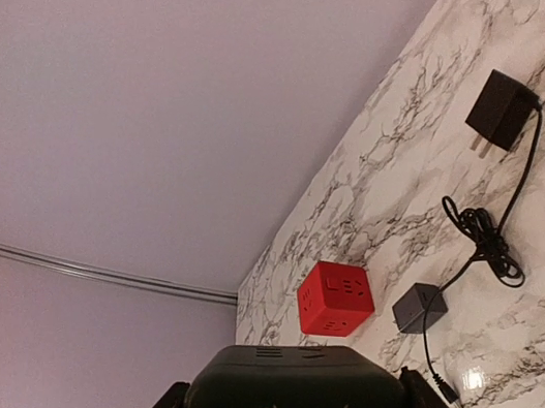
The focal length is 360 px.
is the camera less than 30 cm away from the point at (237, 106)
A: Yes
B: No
B: No
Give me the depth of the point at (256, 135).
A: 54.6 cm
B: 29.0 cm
A: 54.6 cm
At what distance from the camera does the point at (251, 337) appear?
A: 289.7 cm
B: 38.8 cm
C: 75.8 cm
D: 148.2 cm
C: 75.8 cm
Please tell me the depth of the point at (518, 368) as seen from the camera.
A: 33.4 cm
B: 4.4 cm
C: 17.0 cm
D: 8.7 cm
C: 17.0 cm
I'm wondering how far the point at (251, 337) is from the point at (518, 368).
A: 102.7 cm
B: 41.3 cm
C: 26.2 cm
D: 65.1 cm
D: 65.1 cm
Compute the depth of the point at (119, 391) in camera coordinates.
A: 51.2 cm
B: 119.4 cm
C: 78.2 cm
C: 78.2 cm
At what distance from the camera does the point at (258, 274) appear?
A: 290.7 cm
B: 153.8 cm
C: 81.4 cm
C: 81.4 cm
